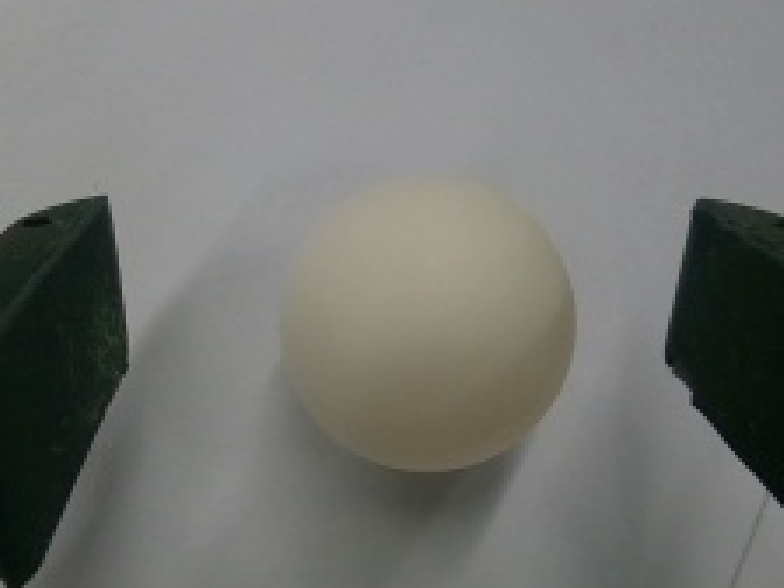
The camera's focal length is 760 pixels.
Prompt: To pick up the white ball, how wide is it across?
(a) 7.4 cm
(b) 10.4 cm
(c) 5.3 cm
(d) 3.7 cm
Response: (d) 3.7 cm

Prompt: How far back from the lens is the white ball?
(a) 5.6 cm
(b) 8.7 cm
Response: (b) 8.7 cm

